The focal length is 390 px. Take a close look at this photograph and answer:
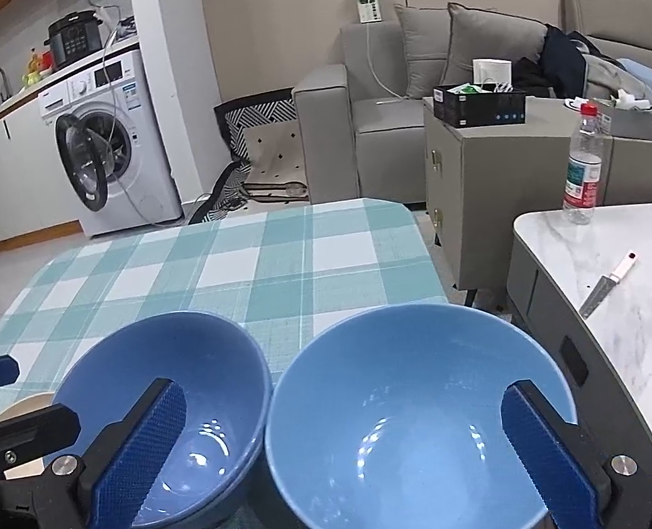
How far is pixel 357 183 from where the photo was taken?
140.3cm

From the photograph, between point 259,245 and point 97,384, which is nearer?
point 97,384

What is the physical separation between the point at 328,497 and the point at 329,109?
4.020ft

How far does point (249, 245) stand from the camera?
0.534 metres

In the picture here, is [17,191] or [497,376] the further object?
[17,191]

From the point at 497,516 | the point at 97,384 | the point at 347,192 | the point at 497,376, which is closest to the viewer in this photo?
the point at 497,516

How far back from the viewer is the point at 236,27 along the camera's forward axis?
1.725 m

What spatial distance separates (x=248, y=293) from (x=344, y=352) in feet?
0.737

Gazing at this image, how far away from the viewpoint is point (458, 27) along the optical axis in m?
1.193

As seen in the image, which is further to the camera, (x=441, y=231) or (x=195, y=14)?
(x=195, y=14)

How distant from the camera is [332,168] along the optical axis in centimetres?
137.0

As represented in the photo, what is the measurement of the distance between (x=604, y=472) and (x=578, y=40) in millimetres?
1805

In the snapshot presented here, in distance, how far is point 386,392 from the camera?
0.836ft

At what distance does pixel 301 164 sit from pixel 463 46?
3.647ft

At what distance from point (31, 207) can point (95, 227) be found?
0.616m

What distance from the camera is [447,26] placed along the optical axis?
1396mm

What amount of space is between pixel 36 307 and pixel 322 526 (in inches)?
23.30

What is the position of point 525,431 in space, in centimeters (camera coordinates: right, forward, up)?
(5.4, 8.7, -4.5)

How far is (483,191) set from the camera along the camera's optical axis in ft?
2.397

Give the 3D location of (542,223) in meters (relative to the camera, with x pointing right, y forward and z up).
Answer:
(0.401, 0.632, 0.078)

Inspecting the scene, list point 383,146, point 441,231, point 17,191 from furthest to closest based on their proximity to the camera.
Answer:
point 17,191 > point 383,146 > point 441,231

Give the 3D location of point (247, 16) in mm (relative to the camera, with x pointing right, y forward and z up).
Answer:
(-424, 1686, 1298)

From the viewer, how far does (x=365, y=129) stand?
1292 mm
